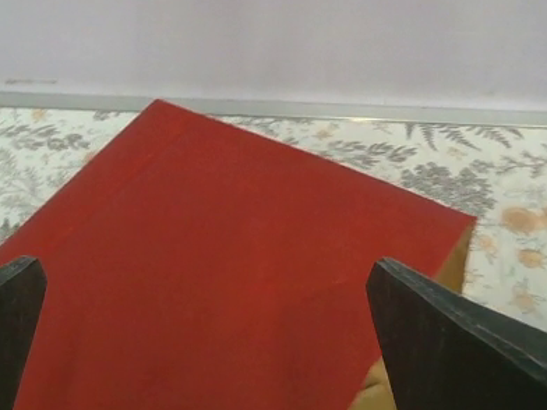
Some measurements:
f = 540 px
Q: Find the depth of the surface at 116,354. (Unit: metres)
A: 0.268 m
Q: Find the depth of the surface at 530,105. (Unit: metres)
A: 0.597 m
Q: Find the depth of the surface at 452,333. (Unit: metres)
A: 0.104 m
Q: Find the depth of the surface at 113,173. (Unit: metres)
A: 0.376 m
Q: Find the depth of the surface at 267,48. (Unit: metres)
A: 0.553 m
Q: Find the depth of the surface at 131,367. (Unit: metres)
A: 0.262 m
